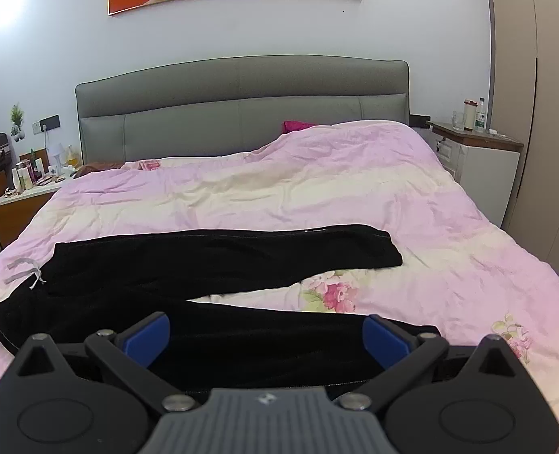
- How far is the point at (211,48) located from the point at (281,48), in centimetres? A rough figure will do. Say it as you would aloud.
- forty centimetres
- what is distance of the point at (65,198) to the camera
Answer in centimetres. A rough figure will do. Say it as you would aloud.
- one hundred two centimetres
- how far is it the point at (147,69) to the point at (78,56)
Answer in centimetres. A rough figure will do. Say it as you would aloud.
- fifty-three centimetres
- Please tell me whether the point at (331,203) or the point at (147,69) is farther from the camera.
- the point at (147,69)
